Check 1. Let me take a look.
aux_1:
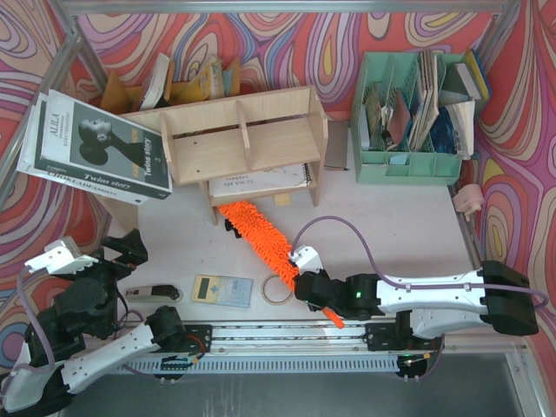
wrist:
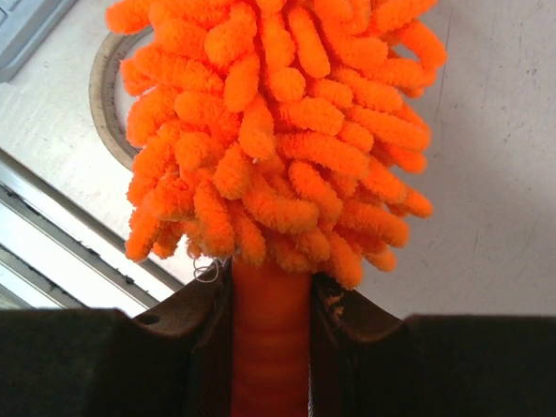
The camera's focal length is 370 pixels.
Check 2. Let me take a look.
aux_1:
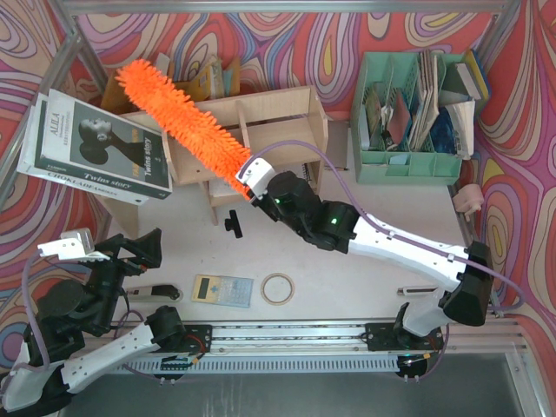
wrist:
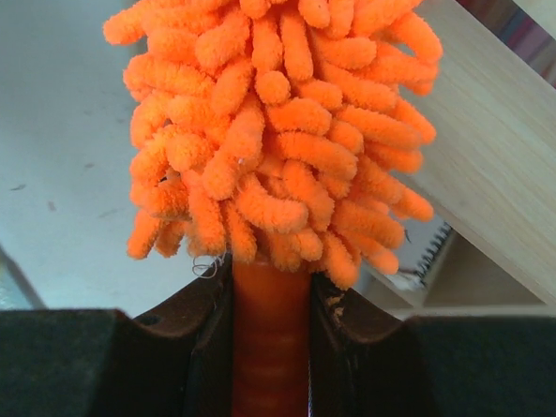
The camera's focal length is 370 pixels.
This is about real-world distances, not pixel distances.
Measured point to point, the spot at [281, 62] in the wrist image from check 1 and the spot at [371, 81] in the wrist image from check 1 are 2.7 centimeters apart.
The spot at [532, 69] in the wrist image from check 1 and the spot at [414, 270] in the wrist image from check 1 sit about 12.0 centimeters from each other.
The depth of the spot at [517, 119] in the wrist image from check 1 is 19.2 centimeters.
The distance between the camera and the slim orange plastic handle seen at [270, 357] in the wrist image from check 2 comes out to 10.4 centimeters.
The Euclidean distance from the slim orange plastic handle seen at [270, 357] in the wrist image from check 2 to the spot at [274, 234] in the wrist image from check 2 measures 3.7 centimeters.
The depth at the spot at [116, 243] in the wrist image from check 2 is 38.3 centimeters.
